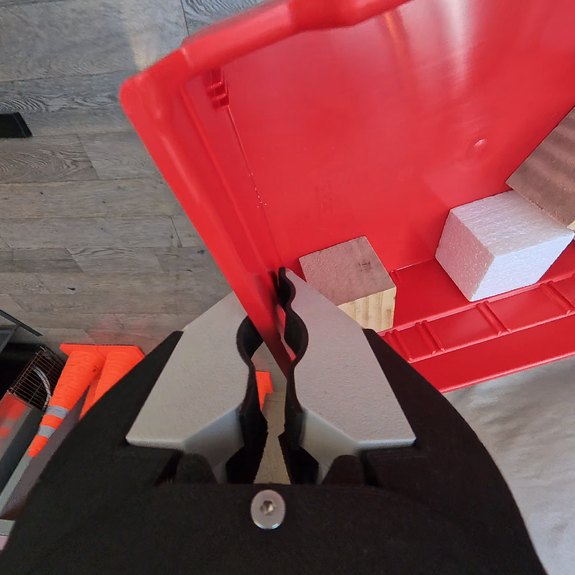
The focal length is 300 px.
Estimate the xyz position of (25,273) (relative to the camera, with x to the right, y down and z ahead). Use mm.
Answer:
(-1444, -76, 1597)

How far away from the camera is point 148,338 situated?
1975 millimetres

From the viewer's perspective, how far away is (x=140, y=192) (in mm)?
1218

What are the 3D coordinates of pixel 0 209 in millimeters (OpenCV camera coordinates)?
(-1291, -347, 1314)

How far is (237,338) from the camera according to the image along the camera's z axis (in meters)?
0.092

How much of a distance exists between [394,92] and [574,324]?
186 millimetres

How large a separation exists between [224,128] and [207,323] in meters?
0.078

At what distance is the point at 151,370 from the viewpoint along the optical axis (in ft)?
0.260

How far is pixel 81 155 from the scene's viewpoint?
1.127 meters

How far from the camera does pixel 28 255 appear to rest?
150.2 centimetres

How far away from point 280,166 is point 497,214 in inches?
5.53

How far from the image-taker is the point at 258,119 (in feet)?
0.479

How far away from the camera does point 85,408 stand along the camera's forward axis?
2.011 metres

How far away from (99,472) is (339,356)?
0.062 m

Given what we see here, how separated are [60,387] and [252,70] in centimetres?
245.6

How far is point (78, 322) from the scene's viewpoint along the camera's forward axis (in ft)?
6.233

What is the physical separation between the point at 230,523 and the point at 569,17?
231 millimetres

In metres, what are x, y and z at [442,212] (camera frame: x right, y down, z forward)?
(0.105, -0.050, 0.211)
